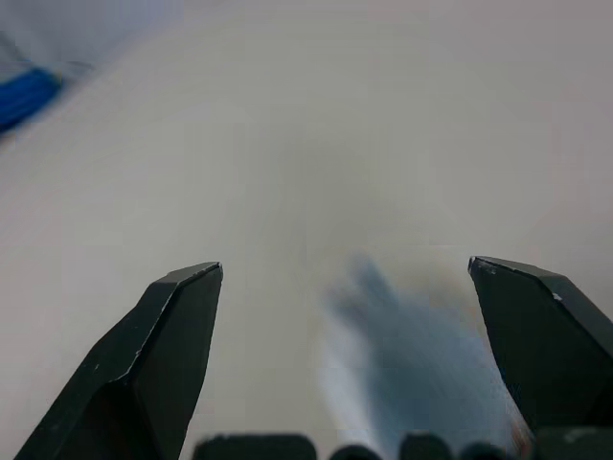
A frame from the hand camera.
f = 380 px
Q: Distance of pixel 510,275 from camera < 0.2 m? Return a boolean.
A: True
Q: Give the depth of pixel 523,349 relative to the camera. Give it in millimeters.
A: Approx. 80 mm.
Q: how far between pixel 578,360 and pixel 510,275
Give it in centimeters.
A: Approx. 2.4 cm.
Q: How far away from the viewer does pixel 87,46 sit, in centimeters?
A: Approx. 100.9 cm.
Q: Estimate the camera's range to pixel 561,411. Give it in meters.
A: Approx. 0.069 m.
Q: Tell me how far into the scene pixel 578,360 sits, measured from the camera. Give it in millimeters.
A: Approx. 65 mm.
